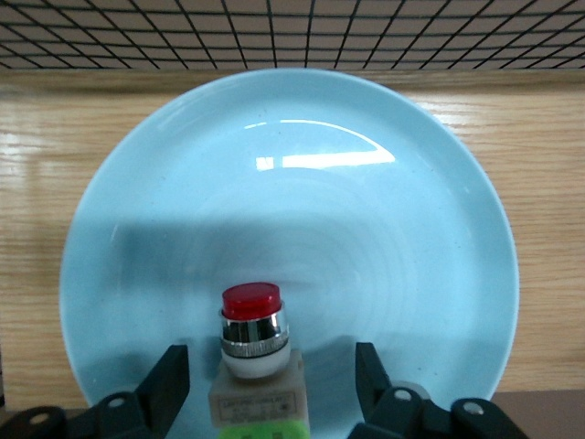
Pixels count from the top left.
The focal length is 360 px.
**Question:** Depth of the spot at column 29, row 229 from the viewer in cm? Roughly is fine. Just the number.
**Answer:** 16

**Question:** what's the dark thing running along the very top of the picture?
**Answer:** a black wire mesh

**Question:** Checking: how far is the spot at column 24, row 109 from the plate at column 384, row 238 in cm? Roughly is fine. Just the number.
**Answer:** 17

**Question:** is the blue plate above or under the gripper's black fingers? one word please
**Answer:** under

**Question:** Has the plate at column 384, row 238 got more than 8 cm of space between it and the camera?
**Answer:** Yes.

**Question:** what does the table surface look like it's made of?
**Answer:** light wood

